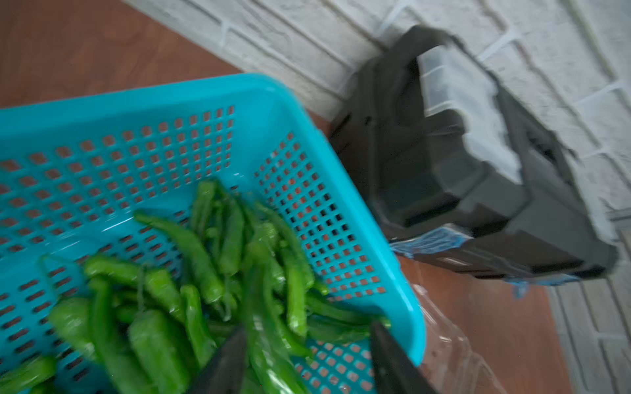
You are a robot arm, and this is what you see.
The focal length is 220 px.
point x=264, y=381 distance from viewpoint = 15.7 cm
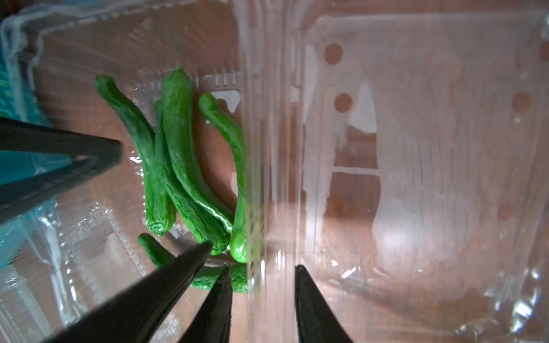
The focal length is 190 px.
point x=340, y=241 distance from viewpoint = 11.8 cm
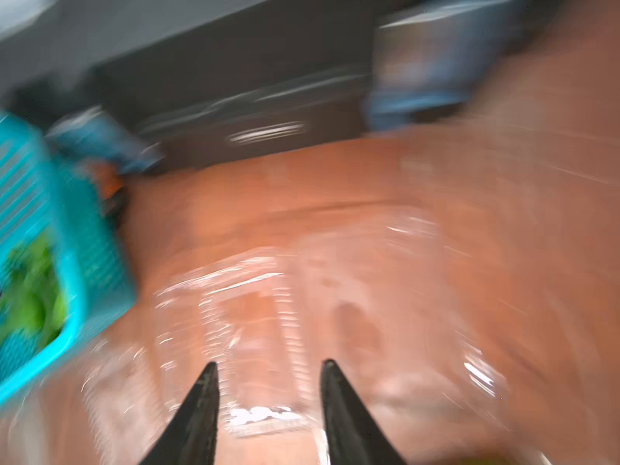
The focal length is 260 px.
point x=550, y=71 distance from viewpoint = 26.0 cm
